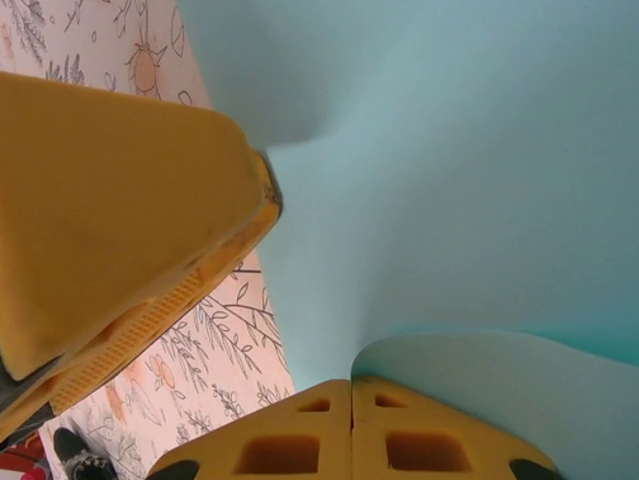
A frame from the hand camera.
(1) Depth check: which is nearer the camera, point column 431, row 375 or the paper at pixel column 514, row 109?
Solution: The paper at pixel column 514, row 109
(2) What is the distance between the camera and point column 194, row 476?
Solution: 6.3 cm
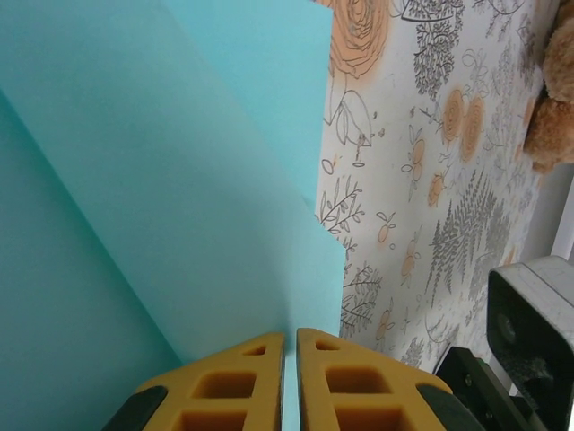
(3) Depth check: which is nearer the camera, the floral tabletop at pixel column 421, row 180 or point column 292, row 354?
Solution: Point column 292, row 354
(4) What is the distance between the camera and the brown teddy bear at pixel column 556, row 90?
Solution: 25.7 cm
